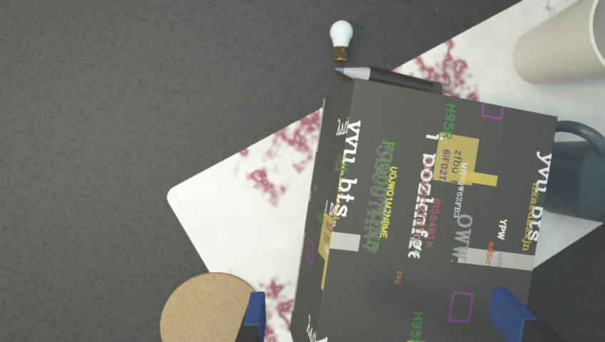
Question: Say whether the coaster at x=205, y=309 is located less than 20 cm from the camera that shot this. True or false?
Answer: False

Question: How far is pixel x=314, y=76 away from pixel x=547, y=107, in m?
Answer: 0.238 m

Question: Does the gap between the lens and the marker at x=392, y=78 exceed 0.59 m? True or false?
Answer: False

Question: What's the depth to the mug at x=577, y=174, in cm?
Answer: 32.1 cm

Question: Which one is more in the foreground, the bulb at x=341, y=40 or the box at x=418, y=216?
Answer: The box

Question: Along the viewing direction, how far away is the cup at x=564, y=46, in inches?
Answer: 11.8 in

